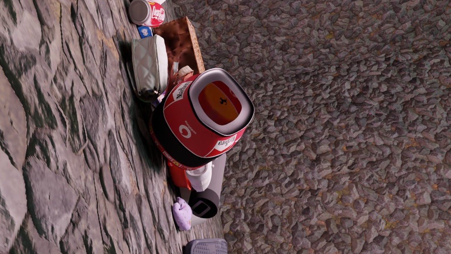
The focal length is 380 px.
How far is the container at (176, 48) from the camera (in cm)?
111.4
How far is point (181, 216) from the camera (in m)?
0.968
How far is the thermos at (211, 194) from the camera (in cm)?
112.3
